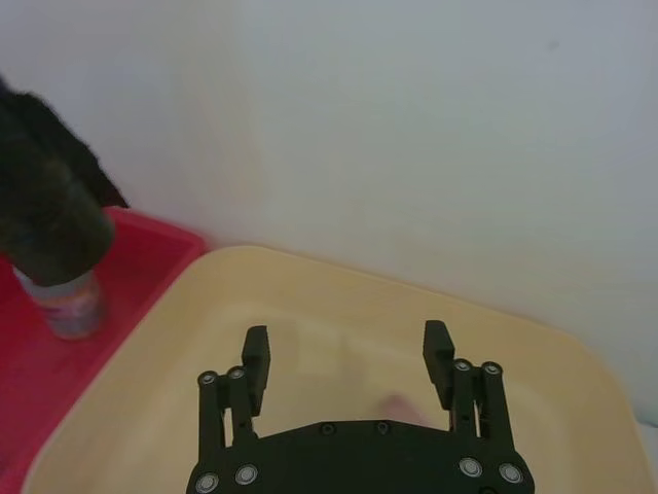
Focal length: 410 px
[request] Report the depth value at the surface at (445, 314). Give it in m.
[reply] Approximately 0.339 meters.
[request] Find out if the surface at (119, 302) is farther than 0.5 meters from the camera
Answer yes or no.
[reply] No.
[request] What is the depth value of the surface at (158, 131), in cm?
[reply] Approximately 33.7 centimeters.
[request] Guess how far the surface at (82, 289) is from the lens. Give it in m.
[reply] Approximately 0.325 meters.
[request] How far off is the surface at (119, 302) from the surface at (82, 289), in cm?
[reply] Approximately 5.5 centimeters.
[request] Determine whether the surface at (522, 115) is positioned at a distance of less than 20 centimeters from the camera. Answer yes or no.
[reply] No.
